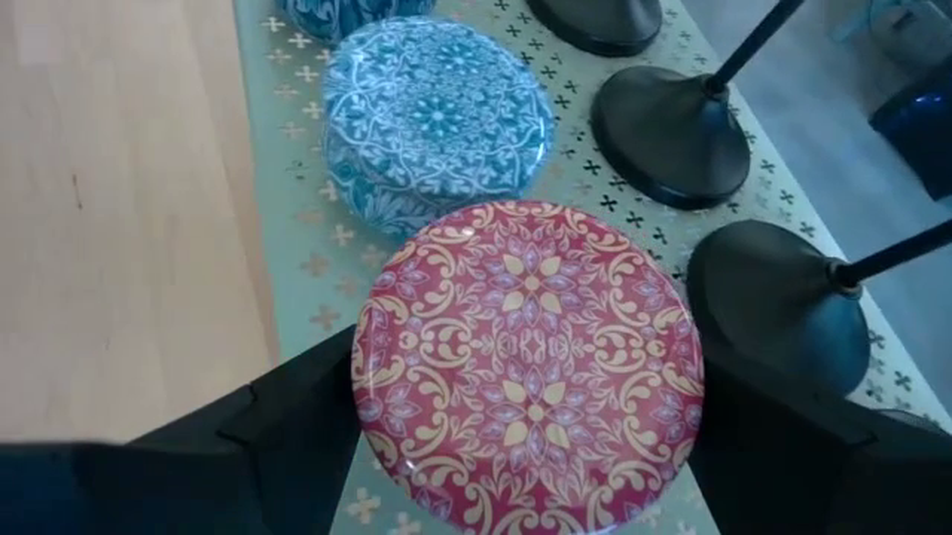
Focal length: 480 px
Input: The distance from the gripper fingertips to the candle stick holders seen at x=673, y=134 is what in inches? No need to be exact.
Output: 5
Input: The distance from the gripper fingertips to the red patterned tin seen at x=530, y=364 is what in inches? No need to be exact.
Output: 1
